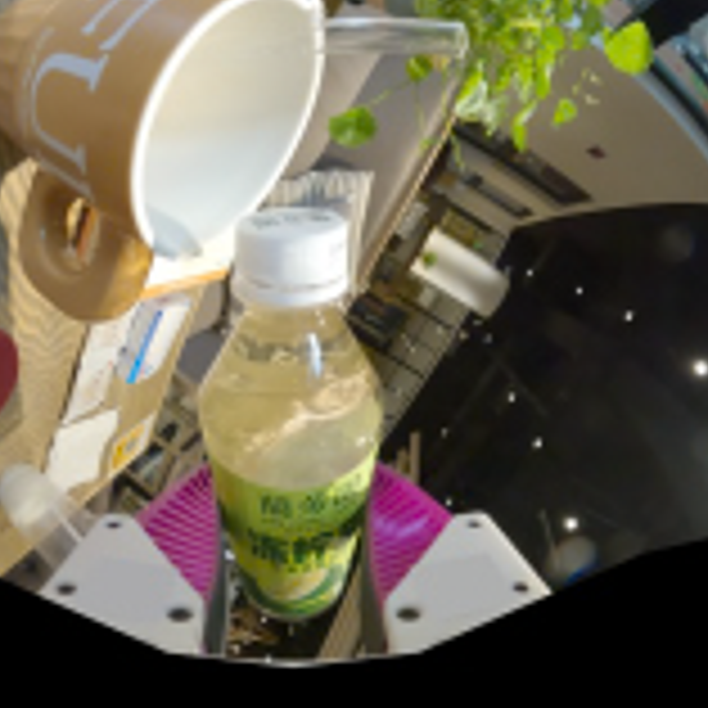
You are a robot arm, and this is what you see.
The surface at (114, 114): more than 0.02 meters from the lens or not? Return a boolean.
True
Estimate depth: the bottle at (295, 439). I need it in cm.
9.2 centimeters.
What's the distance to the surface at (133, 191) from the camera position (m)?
0.068 meters.
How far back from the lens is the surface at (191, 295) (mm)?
398 millimeters.
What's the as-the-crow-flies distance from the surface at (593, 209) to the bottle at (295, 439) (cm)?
423.0 centimeters.
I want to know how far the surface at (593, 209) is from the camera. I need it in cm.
322.6 centimeters.
